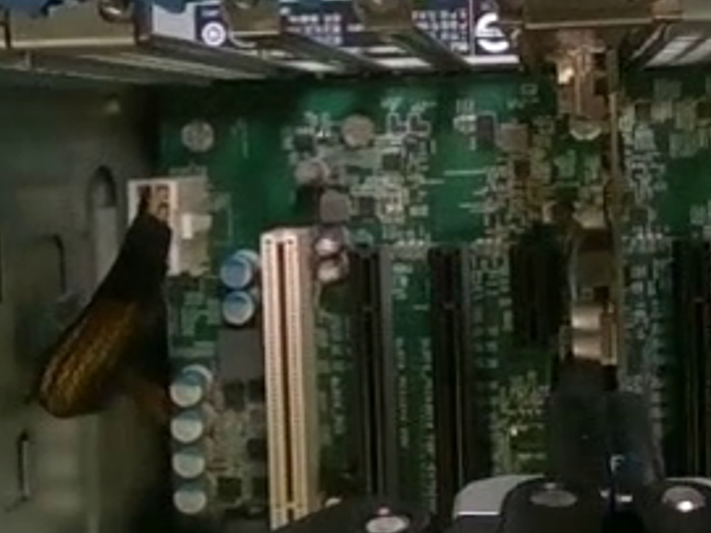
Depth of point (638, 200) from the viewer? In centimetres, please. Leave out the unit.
25.7
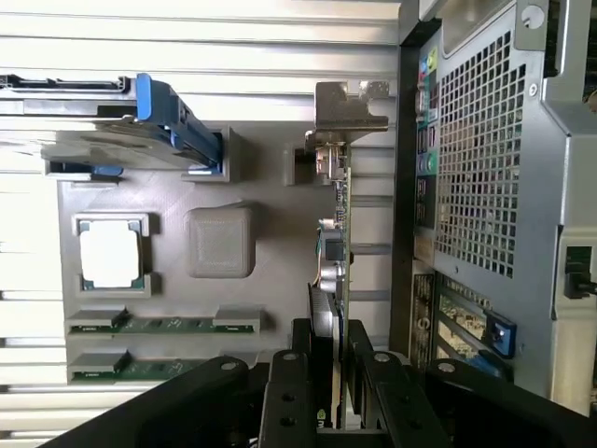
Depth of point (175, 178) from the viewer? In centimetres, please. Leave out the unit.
28.9
